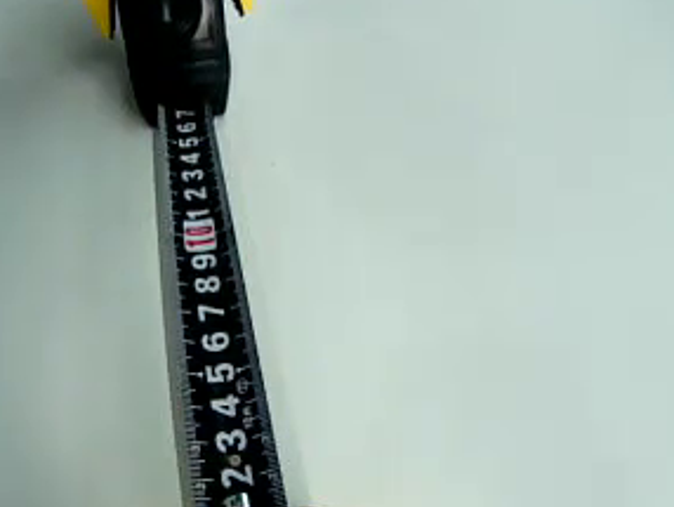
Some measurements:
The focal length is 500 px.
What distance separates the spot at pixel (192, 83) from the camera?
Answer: 7.7 inches
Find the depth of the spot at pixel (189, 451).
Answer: 4.5 inches
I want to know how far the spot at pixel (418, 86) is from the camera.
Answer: 9.8 inches
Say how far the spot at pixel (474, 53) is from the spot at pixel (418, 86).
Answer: 2.5 inches
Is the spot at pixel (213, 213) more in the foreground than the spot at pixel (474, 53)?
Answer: yep
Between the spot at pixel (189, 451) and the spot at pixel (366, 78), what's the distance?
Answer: 7.9 inches
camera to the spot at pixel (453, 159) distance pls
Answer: 8.6 inches
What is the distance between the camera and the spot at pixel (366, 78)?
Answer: 9.8 inches
